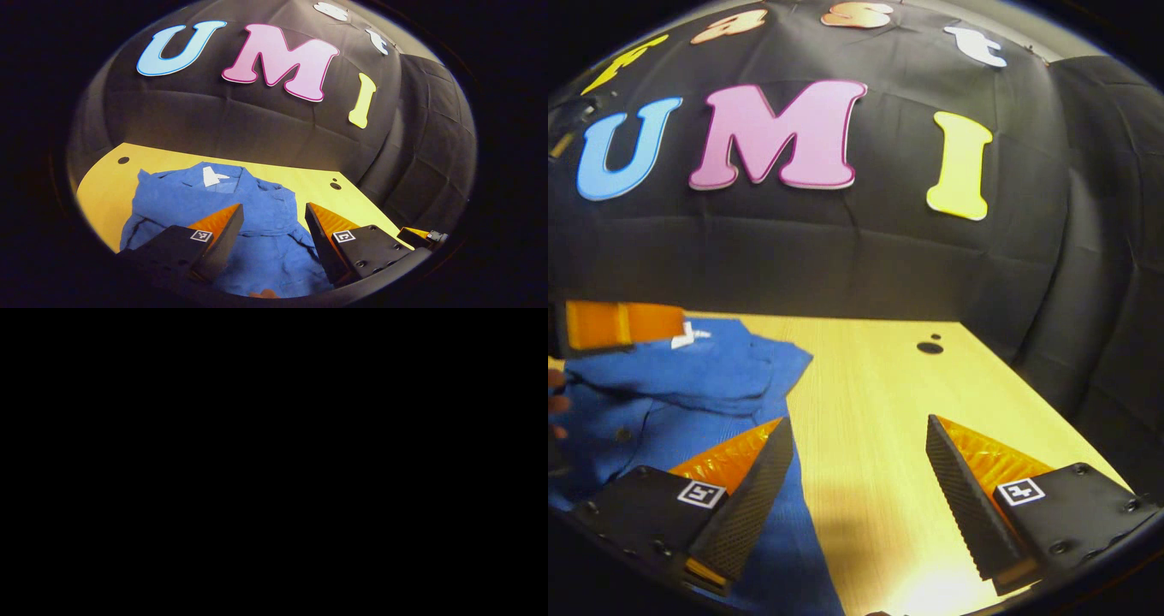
Query: Tell me how far into the scene the surface at (212, 154) sits, measured from the camera. (in centimetres) Number only.
Result: 49.5
Query: Which of the surface at (228, 175) and the surface at (270, 231) is at the front, depth-wise?
Result: surface at (270, 231)
Query: Depth to the surface at (362, 102), please. (in centimetres) Number only.
Result: 50.0
Query: Of the surface at (201, 114) and the surface at (278, 170), is the latter farther from the camera?
Result: yes
Query: How far is the surface at (177, 78) from me, looking through this camera in centimetres? Number only.
Result: 30.0
